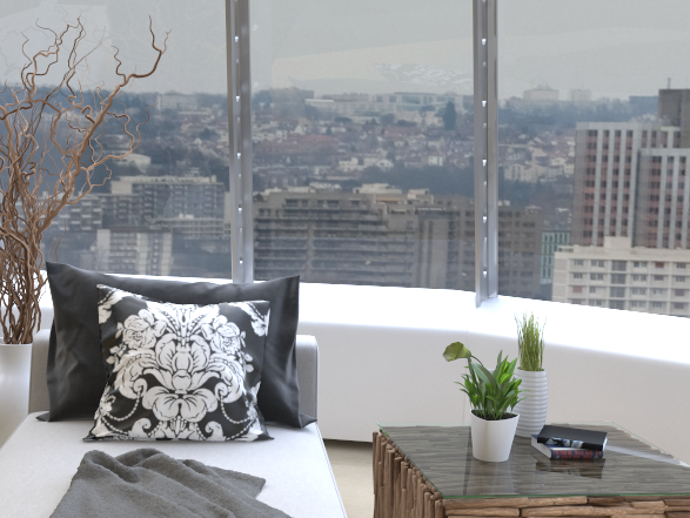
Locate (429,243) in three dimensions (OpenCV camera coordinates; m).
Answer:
(0.44, -0.08, 5.50)

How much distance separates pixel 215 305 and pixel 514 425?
1133 mm

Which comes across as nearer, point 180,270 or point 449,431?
point 449,431

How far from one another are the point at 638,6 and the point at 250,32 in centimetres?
181

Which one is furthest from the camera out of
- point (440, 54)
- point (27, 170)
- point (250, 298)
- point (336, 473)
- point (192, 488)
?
point (27, 170)

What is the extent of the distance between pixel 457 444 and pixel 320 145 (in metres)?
2.05

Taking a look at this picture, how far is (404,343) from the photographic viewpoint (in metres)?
5.09

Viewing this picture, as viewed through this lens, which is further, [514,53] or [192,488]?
[514,53]

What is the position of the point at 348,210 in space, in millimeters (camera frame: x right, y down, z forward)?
(16, -252, 5463)

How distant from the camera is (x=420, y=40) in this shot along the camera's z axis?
16.7 feet

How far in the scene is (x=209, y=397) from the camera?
356 cm

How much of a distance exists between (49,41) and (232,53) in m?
1.04

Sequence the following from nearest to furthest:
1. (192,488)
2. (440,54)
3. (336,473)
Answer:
(192,488) → (336,473) → (440,54)

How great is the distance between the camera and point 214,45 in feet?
17.0

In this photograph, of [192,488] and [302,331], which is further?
[302,331]

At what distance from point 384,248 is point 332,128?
27.7 inches

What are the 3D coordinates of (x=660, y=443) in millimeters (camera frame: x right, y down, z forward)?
(1321, 777, 4545)

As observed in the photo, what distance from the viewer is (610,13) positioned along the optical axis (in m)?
4.68

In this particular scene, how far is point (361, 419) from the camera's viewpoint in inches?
203

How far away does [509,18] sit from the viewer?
4.97 m

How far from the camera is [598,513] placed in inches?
131

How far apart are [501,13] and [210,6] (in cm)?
141

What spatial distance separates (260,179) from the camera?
5431mm
